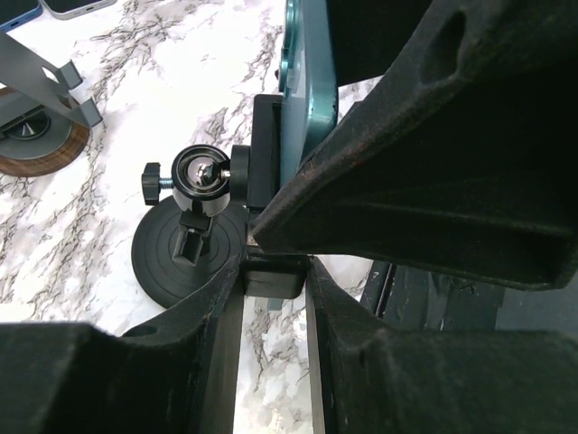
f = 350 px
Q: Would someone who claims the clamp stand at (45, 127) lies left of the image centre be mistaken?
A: No
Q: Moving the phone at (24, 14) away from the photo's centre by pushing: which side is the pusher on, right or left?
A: Right
